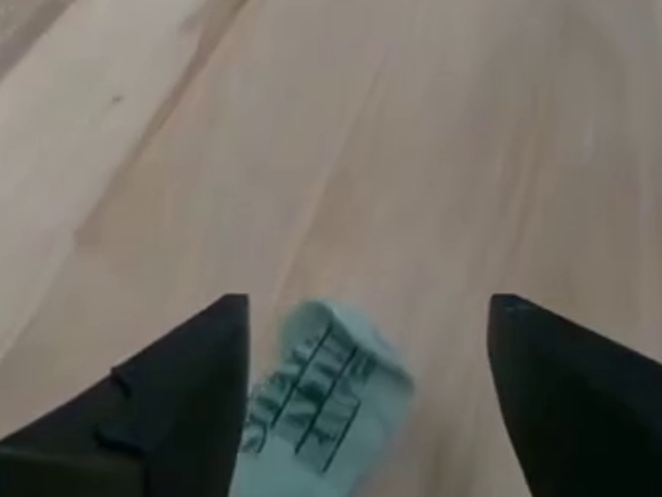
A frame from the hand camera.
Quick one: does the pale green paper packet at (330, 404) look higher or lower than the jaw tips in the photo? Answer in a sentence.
In the photo, the pale green paper packet at (330, 404) appears lower than the jaw tips.

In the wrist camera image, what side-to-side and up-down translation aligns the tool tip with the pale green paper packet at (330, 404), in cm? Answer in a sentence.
The move is 0.6 centimetres left and 2.1 centimetres down.

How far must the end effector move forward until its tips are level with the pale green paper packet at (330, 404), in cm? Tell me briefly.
Roughly 0.6 centimetres.

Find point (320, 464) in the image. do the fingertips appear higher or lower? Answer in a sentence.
The fingertips are higher in the image.

